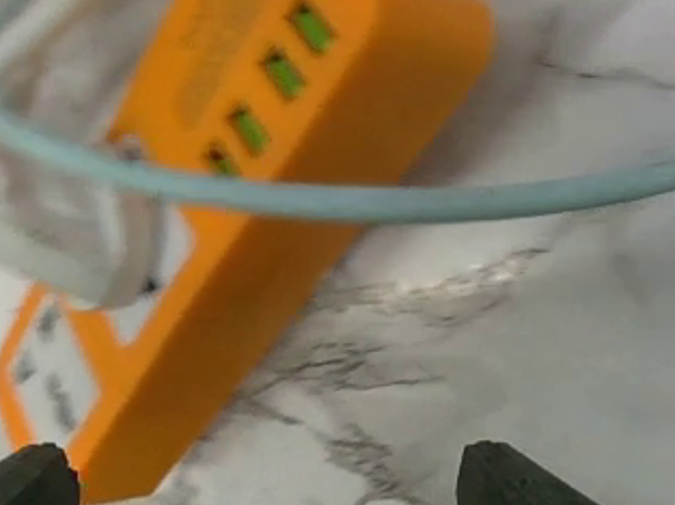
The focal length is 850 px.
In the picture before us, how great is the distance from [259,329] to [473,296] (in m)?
0.050

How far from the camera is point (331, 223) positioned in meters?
0.175

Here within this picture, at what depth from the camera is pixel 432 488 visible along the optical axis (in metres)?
0.219

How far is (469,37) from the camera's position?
15.1 centimetres

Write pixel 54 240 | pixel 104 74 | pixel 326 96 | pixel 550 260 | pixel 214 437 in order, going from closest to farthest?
pixel 326 96
pixel 54 240
pixel 550 260
pixel 104 74
pixel 214 437

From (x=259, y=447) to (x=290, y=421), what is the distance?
0.015 metres

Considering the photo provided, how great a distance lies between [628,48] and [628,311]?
2.16 inches

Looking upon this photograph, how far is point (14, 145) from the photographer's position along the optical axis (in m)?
0.163

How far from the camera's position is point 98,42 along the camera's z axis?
21.7 cm

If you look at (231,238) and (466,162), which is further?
(466,162)

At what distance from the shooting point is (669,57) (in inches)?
6.70

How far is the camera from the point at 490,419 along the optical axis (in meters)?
0.207

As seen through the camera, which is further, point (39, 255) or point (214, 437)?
point (214, 437)

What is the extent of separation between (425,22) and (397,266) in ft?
0.242

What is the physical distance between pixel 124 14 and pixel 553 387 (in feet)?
0.449

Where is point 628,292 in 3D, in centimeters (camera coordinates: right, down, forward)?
(6.3, 0.9, 18.6)

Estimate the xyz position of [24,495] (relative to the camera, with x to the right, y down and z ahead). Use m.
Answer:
(-0.046, 0.035, 0.118)

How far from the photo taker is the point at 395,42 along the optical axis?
140mm

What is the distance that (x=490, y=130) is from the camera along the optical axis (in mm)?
187

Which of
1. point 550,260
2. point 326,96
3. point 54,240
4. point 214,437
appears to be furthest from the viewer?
point 214,437

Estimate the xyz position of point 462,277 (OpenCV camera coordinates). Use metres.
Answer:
(0.029, 0.006, 0.199)

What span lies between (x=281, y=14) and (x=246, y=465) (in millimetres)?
138
